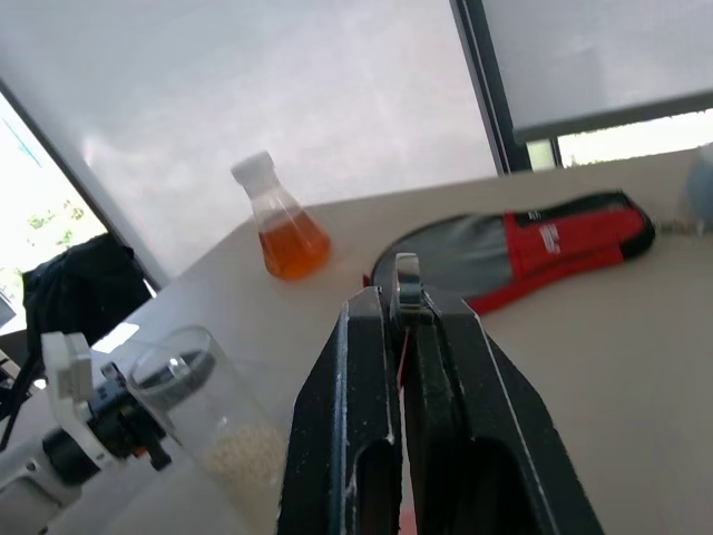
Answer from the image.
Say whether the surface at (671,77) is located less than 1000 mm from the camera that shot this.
Yes
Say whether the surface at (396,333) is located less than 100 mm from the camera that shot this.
Yes
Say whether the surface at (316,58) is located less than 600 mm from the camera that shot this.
No
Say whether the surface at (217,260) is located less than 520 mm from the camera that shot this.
No
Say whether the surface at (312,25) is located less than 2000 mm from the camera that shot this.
Yes
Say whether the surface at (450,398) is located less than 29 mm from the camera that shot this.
No
